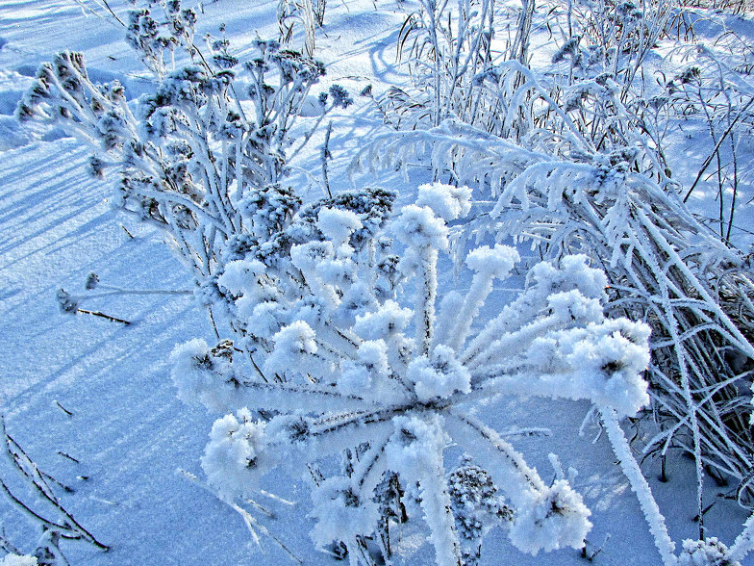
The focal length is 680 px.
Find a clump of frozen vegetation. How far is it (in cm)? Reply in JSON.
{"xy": [411, 389], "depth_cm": 33.8}
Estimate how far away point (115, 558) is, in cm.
46.8
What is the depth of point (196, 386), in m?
0.308
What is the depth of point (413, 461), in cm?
29.7
